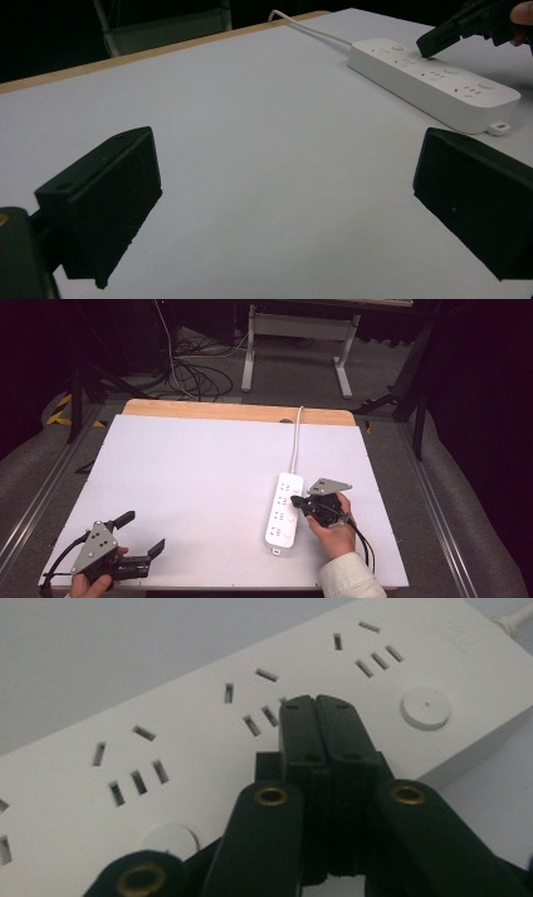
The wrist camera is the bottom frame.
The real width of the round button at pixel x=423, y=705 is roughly 1.5 centimetres.
